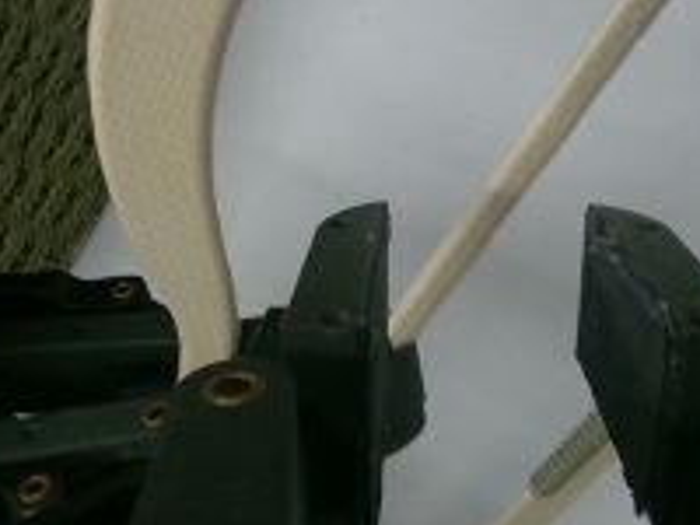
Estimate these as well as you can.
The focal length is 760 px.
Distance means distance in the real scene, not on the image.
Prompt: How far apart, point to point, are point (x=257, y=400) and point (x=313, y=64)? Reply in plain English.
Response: It comes to 258 mm.

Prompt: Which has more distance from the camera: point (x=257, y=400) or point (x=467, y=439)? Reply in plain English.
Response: Point (x=467, y=439) is farther.

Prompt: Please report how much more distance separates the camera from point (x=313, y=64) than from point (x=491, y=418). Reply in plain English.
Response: About 73 mm further away.

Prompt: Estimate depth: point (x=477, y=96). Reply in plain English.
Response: It's roughly 264 mm from the lens.

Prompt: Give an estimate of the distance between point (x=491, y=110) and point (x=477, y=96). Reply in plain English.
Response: Looks like 9 mm.

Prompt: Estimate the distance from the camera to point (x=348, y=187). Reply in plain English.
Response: About 286 mm.

